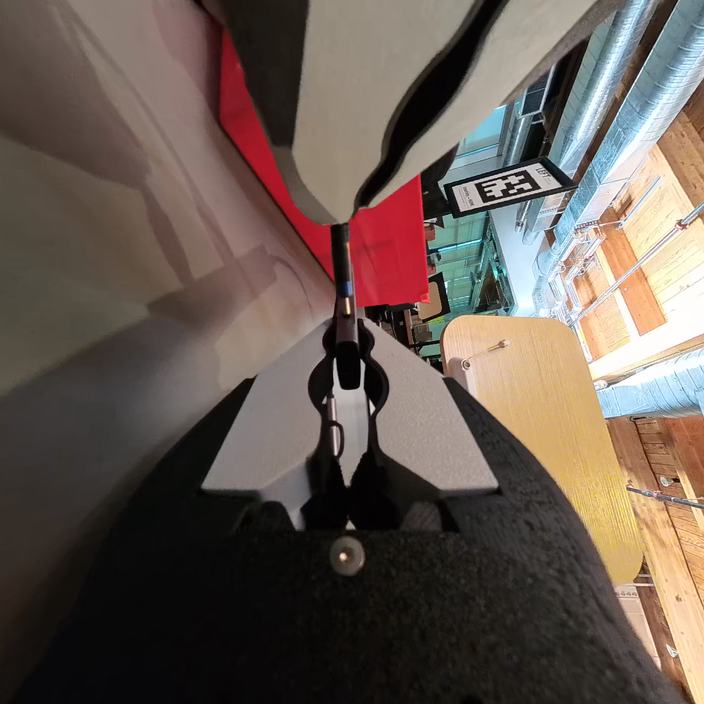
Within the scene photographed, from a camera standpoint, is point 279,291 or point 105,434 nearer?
point 105,434

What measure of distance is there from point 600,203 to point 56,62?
474.9 centimetres

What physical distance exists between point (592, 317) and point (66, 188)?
611.1 cm

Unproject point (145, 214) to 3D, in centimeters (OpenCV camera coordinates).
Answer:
(-7.4, -4.9, 10.6)

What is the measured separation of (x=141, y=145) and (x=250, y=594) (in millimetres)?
144

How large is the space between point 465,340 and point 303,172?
14.59 inches

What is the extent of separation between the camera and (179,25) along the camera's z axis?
142 mm

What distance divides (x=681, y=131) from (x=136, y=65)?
4509mm

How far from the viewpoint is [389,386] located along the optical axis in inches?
3.64

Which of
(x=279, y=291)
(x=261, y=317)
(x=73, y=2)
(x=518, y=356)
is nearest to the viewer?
(x=73, y=2)

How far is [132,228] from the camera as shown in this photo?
100 mm

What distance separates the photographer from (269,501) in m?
0.063

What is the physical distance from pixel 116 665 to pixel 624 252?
5226 mm

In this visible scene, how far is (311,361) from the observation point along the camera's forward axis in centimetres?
10.3

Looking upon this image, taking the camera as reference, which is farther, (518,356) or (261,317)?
(518,356)

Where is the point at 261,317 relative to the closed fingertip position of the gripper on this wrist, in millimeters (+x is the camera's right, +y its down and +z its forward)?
(-52, -5, 21)

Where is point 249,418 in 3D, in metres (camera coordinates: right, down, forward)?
(-0.028, 0.018, 0.081)

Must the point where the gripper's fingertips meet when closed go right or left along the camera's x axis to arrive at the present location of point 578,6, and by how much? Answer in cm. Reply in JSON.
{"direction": "right", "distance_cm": 4.3}

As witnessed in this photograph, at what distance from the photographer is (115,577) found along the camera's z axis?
50 millimetres

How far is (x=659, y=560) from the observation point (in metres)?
3.745

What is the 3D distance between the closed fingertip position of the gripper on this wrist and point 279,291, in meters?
0.073

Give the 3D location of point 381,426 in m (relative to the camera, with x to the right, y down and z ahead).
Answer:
(0.008, 0.020, 0.078)

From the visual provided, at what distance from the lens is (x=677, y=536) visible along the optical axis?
3.744m

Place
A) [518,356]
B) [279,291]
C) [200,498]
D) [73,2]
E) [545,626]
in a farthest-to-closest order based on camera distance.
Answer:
[518,356]
[279,291]
[73,2]
[200,498]
[545,626]

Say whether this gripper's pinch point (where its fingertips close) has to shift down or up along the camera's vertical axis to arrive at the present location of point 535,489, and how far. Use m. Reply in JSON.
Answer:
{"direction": "down", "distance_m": 0.045}

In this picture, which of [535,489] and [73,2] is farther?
[73,2]

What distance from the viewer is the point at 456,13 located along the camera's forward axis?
44mm
